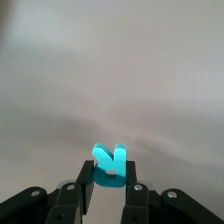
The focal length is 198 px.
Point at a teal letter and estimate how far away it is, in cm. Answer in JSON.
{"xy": [109, 166], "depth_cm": 14.5}
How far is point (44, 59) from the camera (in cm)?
21.5
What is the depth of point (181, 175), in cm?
23.3
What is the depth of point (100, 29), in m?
0.21
